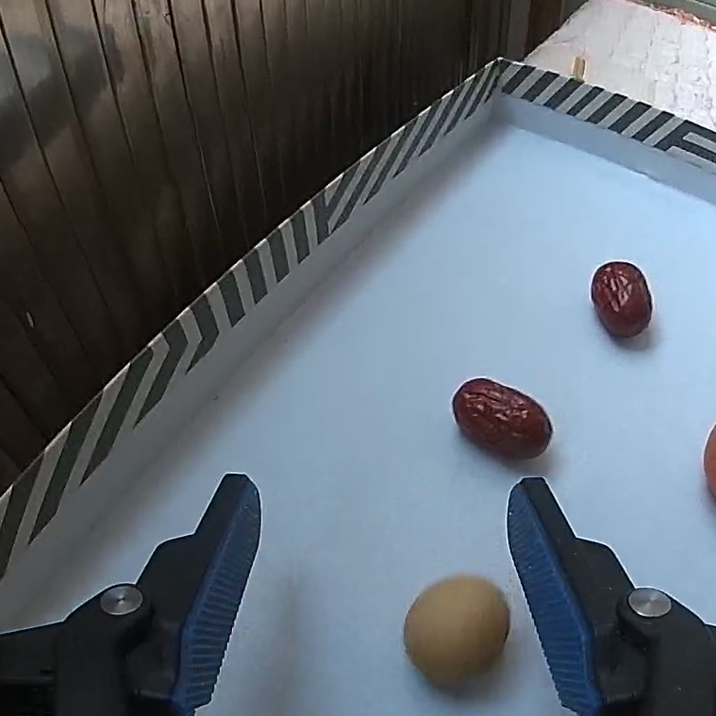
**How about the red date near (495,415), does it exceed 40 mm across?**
no

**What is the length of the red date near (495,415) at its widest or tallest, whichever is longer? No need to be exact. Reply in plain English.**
The longest side of the red date near (495,415) is approximately 28 mm.

